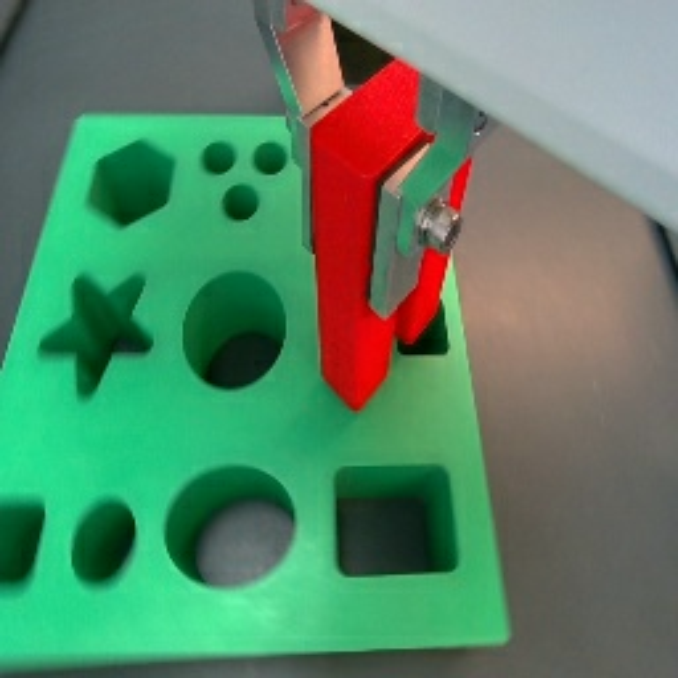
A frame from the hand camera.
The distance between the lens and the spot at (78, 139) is 25.8 cm.
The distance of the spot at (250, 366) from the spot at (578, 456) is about 20.2 cm.
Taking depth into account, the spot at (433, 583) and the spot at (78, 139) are 27.8 cm apart.
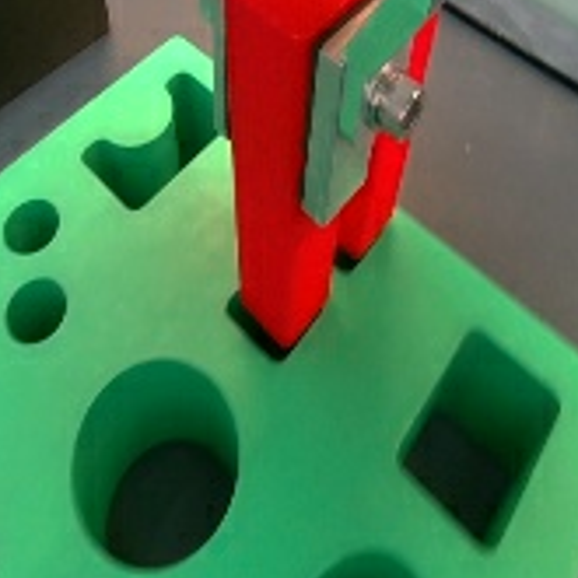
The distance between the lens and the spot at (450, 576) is 16.2 cm.
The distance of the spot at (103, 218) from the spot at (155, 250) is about 2.5 cm.
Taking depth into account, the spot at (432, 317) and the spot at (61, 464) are 13.2 cm apart.
